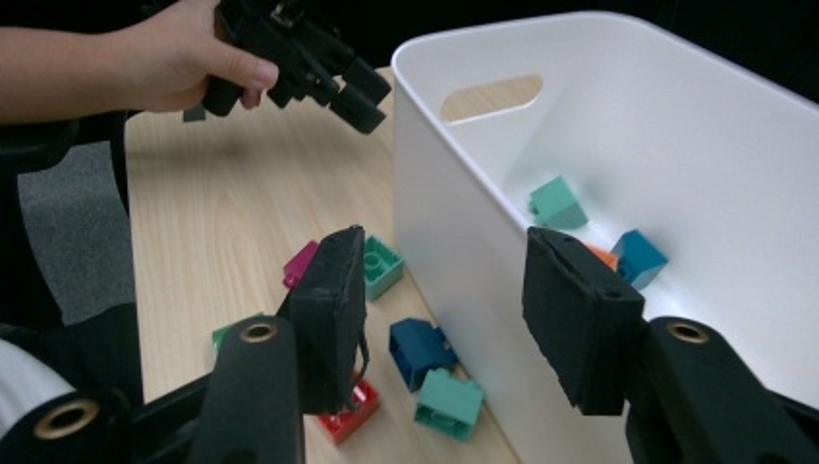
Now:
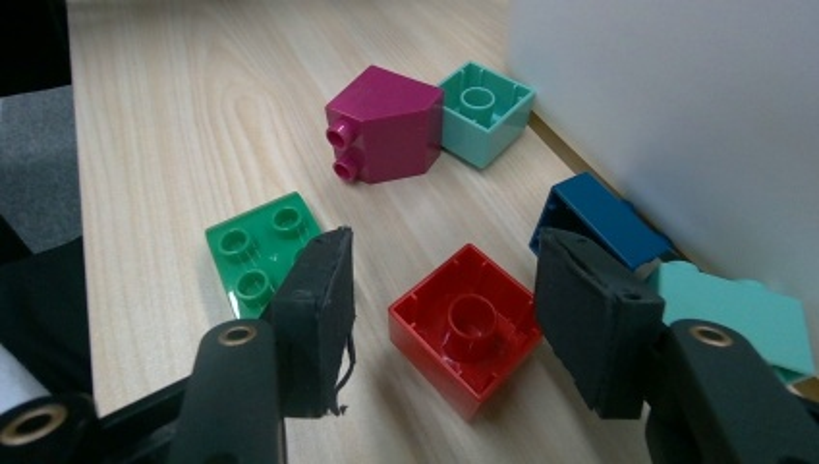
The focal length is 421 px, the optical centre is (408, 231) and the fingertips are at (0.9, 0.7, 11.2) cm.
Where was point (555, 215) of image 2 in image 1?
[392, 343]
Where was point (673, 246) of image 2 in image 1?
[455, 358]
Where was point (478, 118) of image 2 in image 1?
[368, 275]
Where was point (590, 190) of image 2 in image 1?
[410, 329]
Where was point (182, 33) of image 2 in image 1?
[201, 184]
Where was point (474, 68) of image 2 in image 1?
[372, 240]
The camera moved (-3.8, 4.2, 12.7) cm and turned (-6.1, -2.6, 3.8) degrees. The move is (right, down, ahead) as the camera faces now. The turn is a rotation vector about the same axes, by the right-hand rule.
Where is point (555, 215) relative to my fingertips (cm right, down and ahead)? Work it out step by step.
Same point in image 1: (392, 343)
Lens distortion: small
Corrected for the turn = (392, 343) rotated by (6.1, 2.6, -3.8) degrees = (417, 296)
Parallax in x = 417 − 555 = -138 px
Pixels from centre = 417 − 408 = 9 px
Depth = (focal length × move right − pixels from centre × move ahead) / parallax = (421 × (-3.8) − 9 × 12.7) / (-138) = (-1599.8 − 114.3) / (-138) = -1714.1 / (-138) = 12.4 cm
Right of the camera = (x − centre x) × depth / focal length = (555 − 408) × 12.4 / 421 = 4.3 cm
Down from the camera = (y − centre y) × depth / focal length = (215 − 231) × 12.4 / 421 = -0.5 cm
From the fingertips = (right, down, depth) − fingertips = (4.3, -0.5, 12.4) − (0.9, 0.7, 11.2) = (3.4, -1.2, 1.2) cm
Between the fingers? maybe
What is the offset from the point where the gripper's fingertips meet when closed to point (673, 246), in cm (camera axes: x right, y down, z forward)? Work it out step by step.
Same point in image 1: (455, 358)
Lens distortion: small
Corrected for the turn = (455, 358) rotated by (6.1, 2.6, -3.8) degrees = (480, 307)
Parallax in x = 480 − 673 = -193 px
Pixels from centre = 480 − 408 = 72 px
Depth = (focal length × move right − pixels from centre × move ahead) / parallax = (421 × (-3.8) − 72 × 12.7) / (-193) = (-1599.8 − 914.4) / (-193) = -2514.2 / (-193) = 13.0 cm
Right of the camera = (x − centre x) × depth / focal length = (673 − 408) × 13.0 / 421 = 8.2 cm
Down from the camera = (y − centre y) × depth / focal length = (246 − 231) × 13.0 / 421 = 0.5 cm
From the fingertips = (right, down, depth) − fingertips = (8.2, 0.5, 13.0) − (0.9, 0.7, 11.2) = (7.3, -0.2, 1.8) cm
Between the fingers? no
